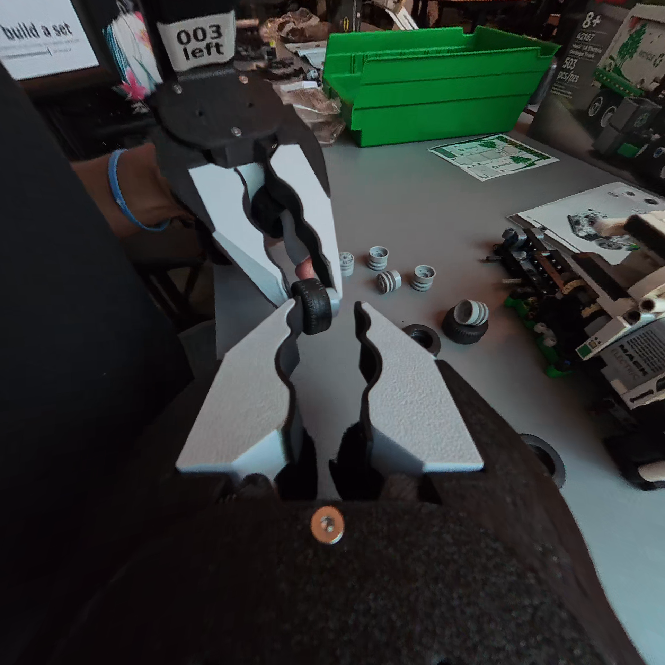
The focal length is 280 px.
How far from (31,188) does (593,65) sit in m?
0.592

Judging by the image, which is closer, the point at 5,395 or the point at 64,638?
the point at 64,638

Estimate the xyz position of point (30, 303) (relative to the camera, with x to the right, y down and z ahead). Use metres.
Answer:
(-0.136, -0.013, 0.125)

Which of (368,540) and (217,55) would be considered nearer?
(368,540)

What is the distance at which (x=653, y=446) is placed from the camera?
0.140 meters

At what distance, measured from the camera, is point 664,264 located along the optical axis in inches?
5.93

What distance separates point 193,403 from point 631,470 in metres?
0.218

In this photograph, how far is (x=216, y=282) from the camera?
25.4cm

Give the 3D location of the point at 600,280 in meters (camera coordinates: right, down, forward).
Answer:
(0.156, -0.030, 0.162)

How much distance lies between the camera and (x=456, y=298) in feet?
0.782

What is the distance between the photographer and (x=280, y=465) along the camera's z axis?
0.238 feet

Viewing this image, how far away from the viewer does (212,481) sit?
0.060 m

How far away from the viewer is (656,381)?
0.446 ft

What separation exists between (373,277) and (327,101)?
36.2 cm

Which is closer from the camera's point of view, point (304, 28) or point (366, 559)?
point (366, 559)

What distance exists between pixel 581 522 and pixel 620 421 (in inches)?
2.82

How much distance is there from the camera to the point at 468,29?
9.541ft

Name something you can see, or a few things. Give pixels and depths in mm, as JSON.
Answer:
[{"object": "booklet", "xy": [575, 223], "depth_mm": 295}, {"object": "green bin", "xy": [432, 82], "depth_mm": 380}, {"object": "sticker sheet", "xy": [493, 156], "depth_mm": 410}, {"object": "wheel", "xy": [316, 309], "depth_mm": 146}]
